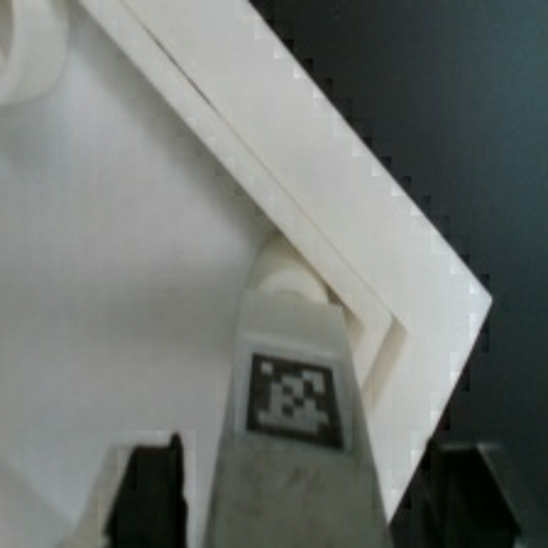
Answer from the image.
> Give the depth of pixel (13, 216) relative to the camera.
15.1 cm.
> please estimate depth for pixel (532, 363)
15.9 cm.
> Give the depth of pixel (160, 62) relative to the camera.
11.4 cm.
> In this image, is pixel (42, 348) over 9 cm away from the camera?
Yes.
